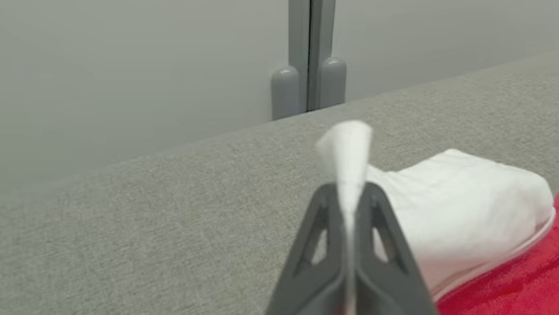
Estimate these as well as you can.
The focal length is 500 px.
> Is point [55, 15] in front of point [112, 232], as seen from the camera? True or false?
False.
> Is point [23, 99] in front of point [136, 218], as seen from the camera? True or false?
False.
> Is point [546, 20] in front of point [231, 186], as seen from the camera? True or false?
False.
> Does point [121, 177] sit beyond the 30 in mark from the camera? True or false?
False.
